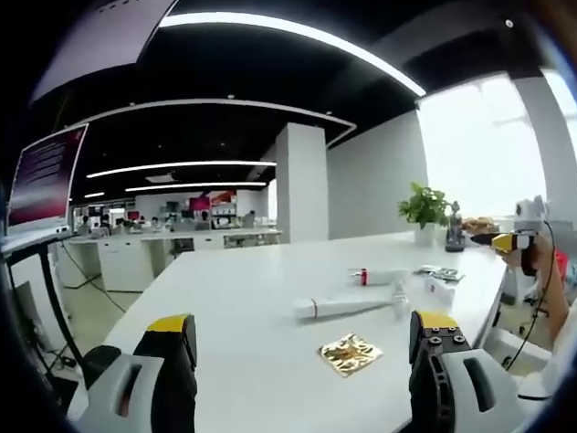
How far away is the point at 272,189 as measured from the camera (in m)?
5.226

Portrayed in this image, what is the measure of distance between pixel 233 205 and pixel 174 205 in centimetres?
194.6

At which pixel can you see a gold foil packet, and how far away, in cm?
(349, 353), 19.6 cm

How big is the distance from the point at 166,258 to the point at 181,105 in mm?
2582

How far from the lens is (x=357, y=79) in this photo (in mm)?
2039

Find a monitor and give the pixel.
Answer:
(44, 184)

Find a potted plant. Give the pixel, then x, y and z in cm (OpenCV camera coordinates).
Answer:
(425,205), at (78.5, -7.2, 90.6)

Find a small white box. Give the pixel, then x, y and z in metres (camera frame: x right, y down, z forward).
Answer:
(442, 289), at (0.324, 0.149, 0.290)

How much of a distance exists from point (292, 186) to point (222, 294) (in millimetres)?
2773

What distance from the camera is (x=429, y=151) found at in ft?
6.578

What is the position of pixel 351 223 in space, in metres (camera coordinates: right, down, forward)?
(1.262, 0.132, 3.764)

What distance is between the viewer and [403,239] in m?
1.198

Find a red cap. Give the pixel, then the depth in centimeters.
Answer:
(365, 277), 43.7 centimeters

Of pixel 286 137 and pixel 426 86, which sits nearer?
pixel 426 86

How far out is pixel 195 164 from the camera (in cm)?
471.0

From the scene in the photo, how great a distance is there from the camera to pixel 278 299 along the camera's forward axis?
1.322 ft

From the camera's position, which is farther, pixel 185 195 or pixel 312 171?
pixel 185 195

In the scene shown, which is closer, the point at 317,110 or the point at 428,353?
the point at 428,353

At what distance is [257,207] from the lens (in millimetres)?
5575

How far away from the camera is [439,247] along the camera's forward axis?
81.7cm

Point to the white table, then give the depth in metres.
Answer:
[244,299], 0.402 metres

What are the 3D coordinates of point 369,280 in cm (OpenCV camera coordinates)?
(20.1, 16.0, 43.3)

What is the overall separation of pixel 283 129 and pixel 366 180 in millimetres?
1798
